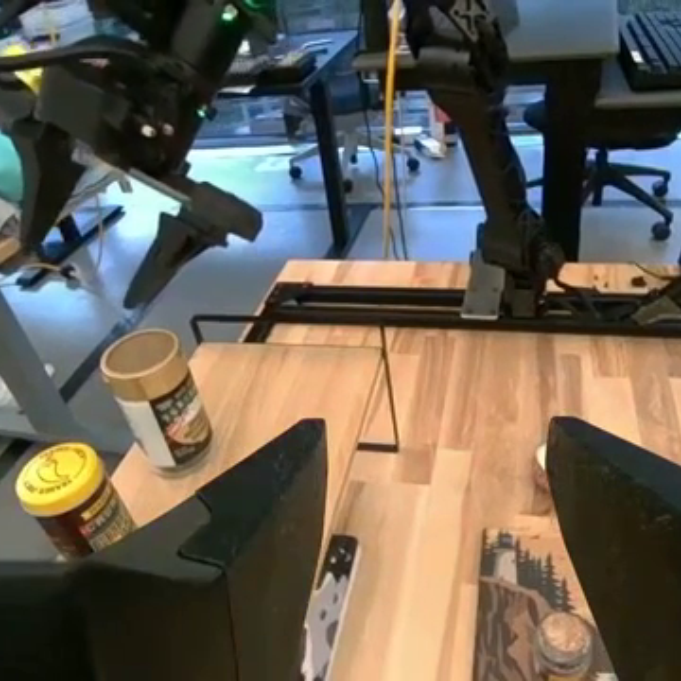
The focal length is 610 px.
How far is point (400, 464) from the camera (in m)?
0.675
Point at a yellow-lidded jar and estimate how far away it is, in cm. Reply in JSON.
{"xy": [63, 488], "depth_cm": 35.7}
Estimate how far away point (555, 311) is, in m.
0.851
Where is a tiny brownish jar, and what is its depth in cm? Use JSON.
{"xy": [146, 371], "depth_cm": 43.3}
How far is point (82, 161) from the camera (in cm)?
42.2
